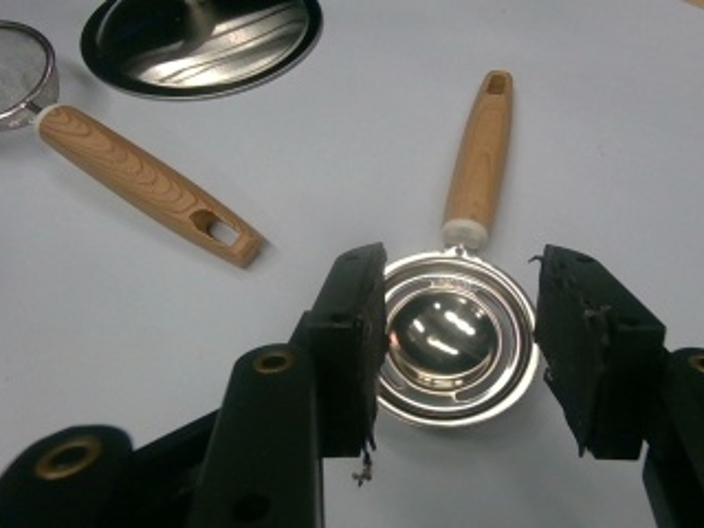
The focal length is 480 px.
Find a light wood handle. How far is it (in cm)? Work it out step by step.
Position in the image: (480, 155)
Edge pixels: (457, 154), (505, 164)
Apparent size = sqrt((505 - 457)^2 + (164 - 154)^2) = 49 px
Actual size ≈ 2.3 cm
Depth = focal length * actual size / apparent size = 480 * 2.3 / 49 = 22.5 cm
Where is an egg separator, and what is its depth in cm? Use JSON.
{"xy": [441, 335], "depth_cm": 18.0}
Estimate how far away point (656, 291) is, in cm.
20.9
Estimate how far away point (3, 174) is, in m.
0.235
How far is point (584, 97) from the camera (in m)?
0.278
